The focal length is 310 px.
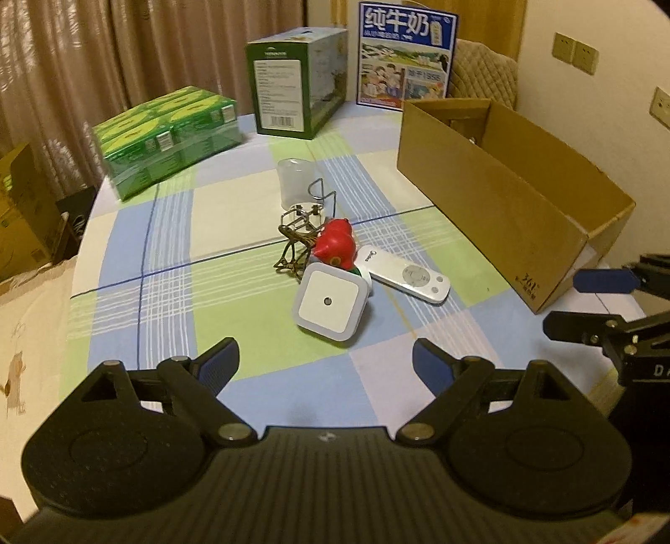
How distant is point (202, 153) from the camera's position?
20.91 inches

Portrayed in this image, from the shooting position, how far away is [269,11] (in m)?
1.094

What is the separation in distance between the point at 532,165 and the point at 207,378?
585 mm

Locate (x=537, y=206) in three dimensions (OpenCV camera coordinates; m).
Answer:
(0.222, -0.063, 0.273)

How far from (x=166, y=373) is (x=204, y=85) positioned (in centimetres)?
155.3

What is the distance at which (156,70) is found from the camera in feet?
3.481

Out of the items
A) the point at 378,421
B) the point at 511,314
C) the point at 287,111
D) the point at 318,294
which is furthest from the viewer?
the point at 287,111

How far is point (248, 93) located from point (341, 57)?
892 mm

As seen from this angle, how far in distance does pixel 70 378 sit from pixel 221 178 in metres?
0.395

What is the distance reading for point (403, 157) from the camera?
0.490m

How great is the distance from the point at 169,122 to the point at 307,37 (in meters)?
0.305

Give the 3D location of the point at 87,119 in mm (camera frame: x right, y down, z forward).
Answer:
(-1179, -723, 1073)

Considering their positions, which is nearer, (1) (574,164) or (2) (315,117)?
(1) (574,164)

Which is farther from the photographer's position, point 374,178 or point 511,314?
point 374,178

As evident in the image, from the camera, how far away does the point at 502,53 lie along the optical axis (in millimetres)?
744

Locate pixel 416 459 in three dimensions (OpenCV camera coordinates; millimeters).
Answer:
(18, 38, 51)

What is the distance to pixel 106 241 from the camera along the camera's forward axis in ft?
1.332

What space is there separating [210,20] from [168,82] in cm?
35.1

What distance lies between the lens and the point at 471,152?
1.113 feet

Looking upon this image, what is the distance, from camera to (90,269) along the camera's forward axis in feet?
1.214

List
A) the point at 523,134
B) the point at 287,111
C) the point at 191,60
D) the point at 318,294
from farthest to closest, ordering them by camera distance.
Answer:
the point at 191,60 > the point at 287,111 > the point at 523,134 > the point at 318,294

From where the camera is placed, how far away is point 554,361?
0.277 metres

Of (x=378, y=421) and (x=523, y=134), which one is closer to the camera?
(x=378, y=421)
